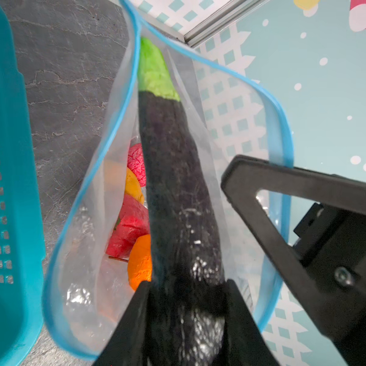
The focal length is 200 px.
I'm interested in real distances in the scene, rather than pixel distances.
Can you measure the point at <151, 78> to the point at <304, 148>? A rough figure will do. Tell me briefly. approx 53 centimeters
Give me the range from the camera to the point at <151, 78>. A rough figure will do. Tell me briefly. Looks like 8 centimeters.
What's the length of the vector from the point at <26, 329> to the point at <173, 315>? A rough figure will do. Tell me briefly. That's roughly 14 centimeters.
